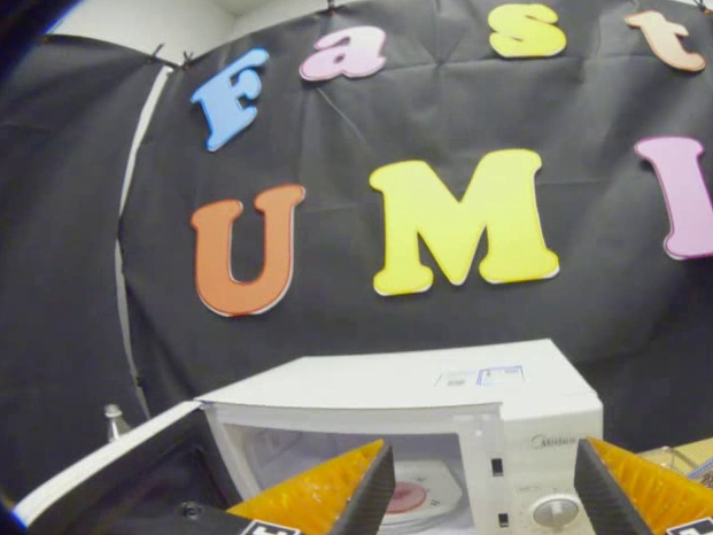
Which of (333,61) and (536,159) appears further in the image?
(333,61)

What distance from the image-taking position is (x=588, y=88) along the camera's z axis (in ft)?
1.979

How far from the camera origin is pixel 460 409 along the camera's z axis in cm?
27.7

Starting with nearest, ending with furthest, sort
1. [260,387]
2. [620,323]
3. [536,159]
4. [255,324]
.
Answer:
1. [260,387]
2. [620,323]
3. [536,159]
4. [255,324]

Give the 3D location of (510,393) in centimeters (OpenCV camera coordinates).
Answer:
(13.1, 12.6, 28.5)

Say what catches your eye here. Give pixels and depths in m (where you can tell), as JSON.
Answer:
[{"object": "microwave", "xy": [420, 392], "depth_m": 0.338}, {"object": "open door", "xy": [105, 482]}]

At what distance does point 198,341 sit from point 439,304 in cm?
55.0

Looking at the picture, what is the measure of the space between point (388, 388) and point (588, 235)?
486mm

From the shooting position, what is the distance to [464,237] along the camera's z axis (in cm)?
65.6

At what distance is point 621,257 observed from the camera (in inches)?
21.14

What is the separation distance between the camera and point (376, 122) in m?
0.737

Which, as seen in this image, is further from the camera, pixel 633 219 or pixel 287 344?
pixel 287 344

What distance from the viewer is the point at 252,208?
2.561 ft

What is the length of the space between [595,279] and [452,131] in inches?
17.33

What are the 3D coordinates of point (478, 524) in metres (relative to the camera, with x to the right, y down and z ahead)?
(0.098, 0.288, 0.267)

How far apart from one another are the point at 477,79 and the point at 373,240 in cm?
46.9

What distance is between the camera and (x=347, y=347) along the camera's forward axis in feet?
2.256

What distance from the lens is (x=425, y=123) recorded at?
712 millimetres
